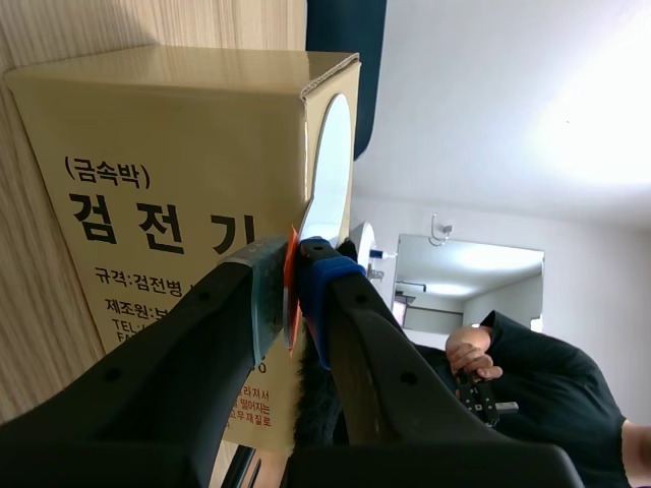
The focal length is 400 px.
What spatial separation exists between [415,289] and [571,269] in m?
1.160

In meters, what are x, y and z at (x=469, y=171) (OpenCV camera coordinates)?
(0.720, -0.370, 2.084)

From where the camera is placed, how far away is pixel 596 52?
49.84 inches

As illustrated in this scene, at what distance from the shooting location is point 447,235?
2541 mm

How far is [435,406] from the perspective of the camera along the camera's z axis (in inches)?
2.44

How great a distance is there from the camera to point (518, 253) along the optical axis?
251.1cm

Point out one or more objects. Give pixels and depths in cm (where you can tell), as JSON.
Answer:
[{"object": "white paddle", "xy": [328, 167], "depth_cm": 14.9}, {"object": "box", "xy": [153, 153], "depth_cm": 12.7}, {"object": "person", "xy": [487, 356]}]

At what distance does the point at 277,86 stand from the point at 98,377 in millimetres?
89

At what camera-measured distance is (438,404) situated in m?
0.062

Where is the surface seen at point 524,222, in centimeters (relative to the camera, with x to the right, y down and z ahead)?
(119.8, -12.2, 247.0)

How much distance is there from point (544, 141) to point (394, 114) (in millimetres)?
671

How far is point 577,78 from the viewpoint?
1.380 metres

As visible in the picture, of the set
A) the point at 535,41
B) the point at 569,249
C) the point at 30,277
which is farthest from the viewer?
the point at 569,249

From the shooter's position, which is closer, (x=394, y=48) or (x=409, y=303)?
(x=394, y=48)

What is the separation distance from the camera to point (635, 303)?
2303mm

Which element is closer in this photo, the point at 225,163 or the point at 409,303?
the point at 225,163

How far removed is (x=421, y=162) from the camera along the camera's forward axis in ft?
6.839

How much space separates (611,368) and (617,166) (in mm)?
1216
